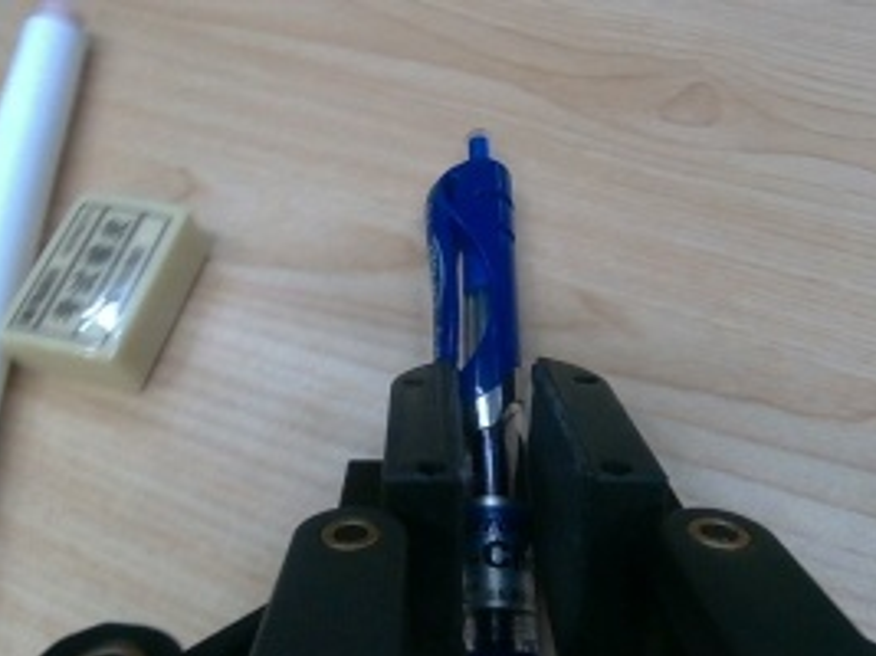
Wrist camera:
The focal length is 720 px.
[request] In an upside-down mirrored copy of this picture, flipped only top to bottom, which half holds the small cream eraser at (103, 293): left or right?
[reply] Left.
[request] If the blue ballpoint pen at (474, 267) and the small cream eraser at (103, 293) were both pushed leftward across the camera's view, which of the blue ballpoint pen at (474, 267) or the small cream eraser at (103, 293) would be in the lead?
[reply] The small cream eraser.
